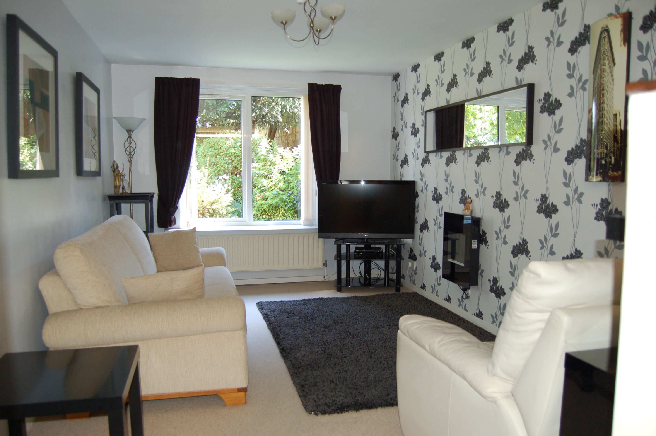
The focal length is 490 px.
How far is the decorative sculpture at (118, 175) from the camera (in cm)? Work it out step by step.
Edge pixels: (114, 160), (118, 194)
Real size: about 32.7 cm
Size in pixels = sqrt((118 - 114)^2 + (194 - 160)^2) = 34 px
Depth = focal length * real size / size in pixels = 490 * 32.7 / 34 = 471.3 cm
